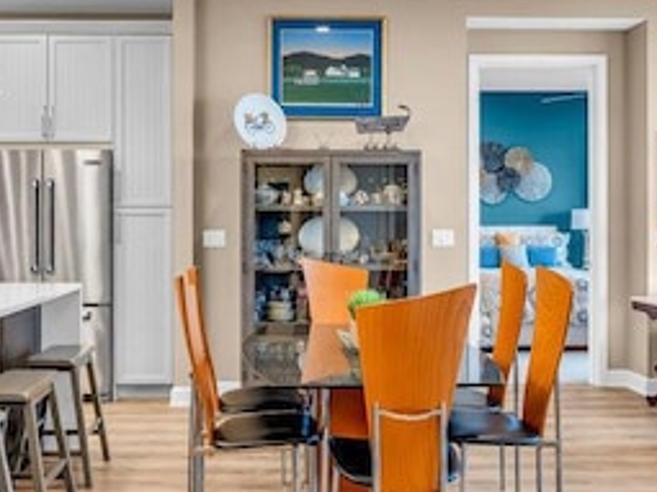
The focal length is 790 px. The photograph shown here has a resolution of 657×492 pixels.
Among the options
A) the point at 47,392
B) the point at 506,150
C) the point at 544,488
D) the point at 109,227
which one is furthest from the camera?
the point at 506,150

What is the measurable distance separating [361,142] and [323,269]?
4.60 feet

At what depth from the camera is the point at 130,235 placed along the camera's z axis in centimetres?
502

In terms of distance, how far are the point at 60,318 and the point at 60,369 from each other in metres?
0.67

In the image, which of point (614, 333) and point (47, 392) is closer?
point (47, 392)

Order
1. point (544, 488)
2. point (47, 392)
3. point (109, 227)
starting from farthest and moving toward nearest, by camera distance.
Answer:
point (109, 227) > point (544, 488) > point (47, 392)

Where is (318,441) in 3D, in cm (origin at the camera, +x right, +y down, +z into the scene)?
(-4, 66, 269)

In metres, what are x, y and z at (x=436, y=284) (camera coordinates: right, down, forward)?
(0.70, 0.25, 5.24)

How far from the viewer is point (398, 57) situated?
5122mm

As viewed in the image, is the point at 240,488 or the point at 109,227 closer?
the point at 240,488

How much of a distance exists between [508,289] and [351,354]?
0.79 metres

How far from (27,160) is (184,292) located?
2.54 meters

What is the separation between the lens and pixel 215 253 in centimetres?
507

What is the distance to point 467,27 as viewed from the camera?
17.5 ft

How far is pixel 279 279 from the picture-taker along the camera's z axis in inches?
192

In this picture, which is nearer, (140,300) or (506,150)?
(140,300)

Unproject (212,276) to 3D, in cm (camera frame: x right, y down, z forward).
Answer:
(-76, 20, 507)

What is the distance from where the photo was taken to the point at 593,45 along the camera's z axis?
5516 mm

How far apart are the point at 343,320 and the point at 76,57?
2.65m

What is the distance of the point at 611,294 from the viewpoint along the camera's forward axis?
5.54 m

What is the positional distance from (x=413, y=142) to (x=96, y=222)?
6.86ft

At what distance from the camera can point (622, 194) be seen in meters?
5.53

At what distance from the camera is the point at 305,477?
11.3ft
